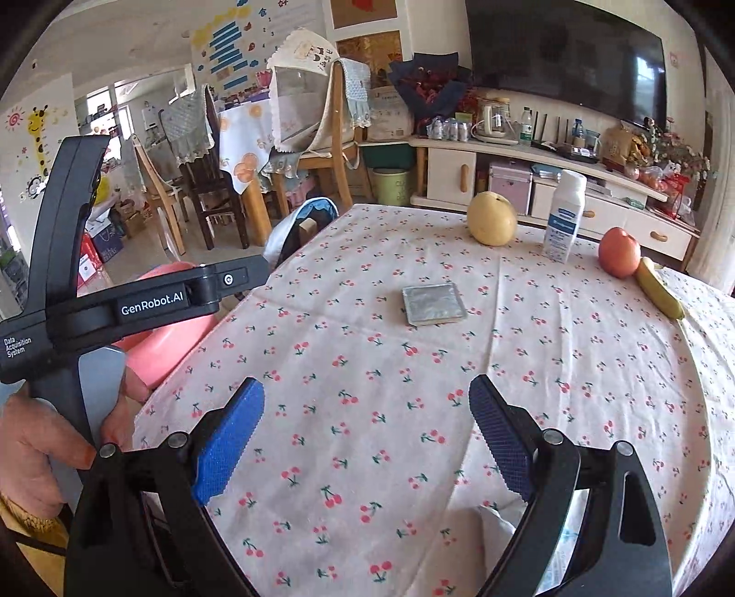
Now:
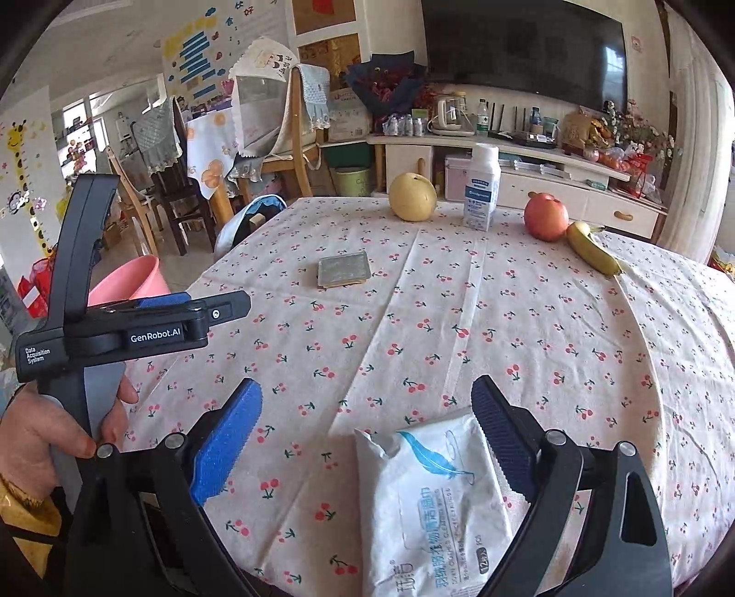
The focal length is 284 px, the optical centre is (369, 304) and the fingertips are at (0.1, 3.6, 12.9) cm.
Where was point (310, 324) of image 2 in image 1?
[407, 374]
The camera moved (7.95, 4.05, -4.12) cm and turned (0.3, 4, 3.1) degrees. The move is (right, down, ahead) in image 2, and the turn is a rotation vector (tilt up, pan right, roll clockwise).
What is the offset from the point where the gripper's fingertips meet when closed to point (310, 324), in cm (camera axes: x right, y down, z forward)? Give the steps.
Match in image 1: (407, 374)
Lens distortion: small
Corrected for the turn = (407, 374) rotated by (-0.3, -4, -3.1) degrees = (391, 373)
Shift in x = 391 - 310 = 81 px
Pixels from centre = 391 - 369 = 22 px
Depth = (focal length · move right - pixels from centre · move ahead) / shift = (284 · 7.95 - 22 · (-4.12)) / 81 = (2257.8 - (-90.64)) / 81 = 2348.44 / 81 = 29.0 cm
Right of the camera ≈ -6.1 cm
Down from the camera ≈ 2.2 cm
From the fingertips = (right, down, depth) - fingertips = (-6.1, 2.2, 29.0) - (0.1, 3.6, 12.9) = (-6.2, -1.4, 16.1) cm
Is that point where the fingertips would close? no
